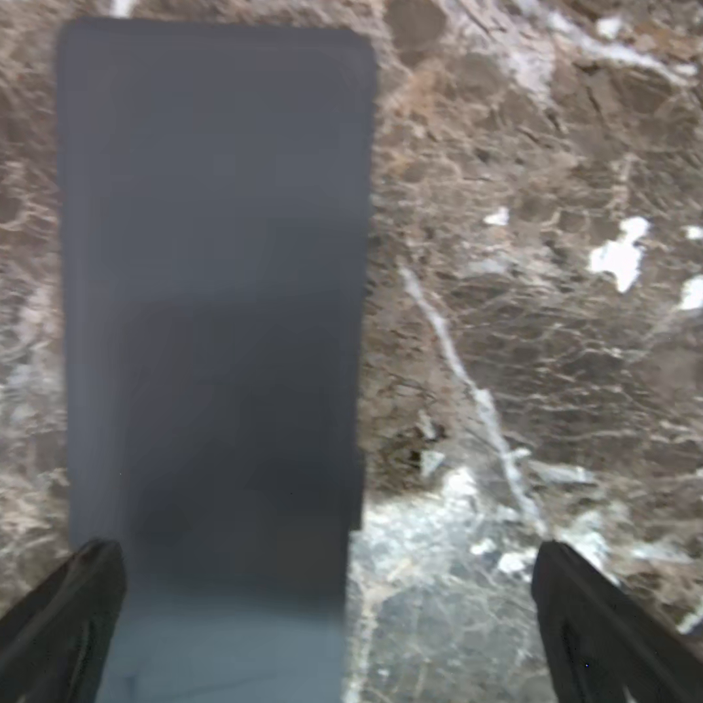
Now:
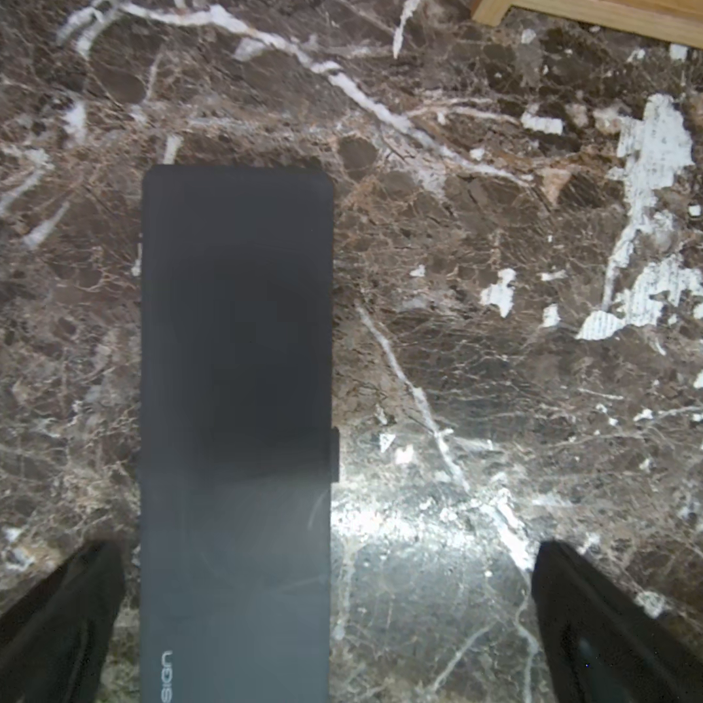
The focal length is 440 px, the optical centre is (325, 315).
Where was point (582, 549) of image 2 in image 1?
[694, 618]
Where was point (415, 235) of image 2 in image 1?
[497, 160]
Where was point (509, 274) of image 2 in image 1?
[638, 226]
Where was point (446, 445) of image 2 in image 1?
[516, 471]
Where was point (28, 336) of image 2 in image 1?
out of view
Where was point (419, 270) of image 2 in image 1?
[498, 215]
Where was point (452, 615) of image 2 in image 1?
[505, 687]
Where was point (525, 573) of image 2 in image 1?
hidden
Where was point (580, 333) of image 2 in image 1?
out of view
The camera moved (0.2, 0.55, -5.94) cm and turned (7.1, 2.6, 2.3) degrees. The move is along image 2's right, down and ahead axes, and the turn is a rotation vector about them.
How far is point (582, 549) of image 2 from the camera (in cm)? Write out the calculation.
Match in image 1: (694, 618)
Lens distortion: small, but non-square pixels can throw off triangulation
Estimated depth ≈ 18.9 cm
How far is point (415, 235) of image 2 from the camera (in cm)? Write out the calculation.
Match in image 1: (497, 160)
Lens distortion: small, but non-square pixels can throw off triangulation
Estimated depth ≈ 18.4 cm
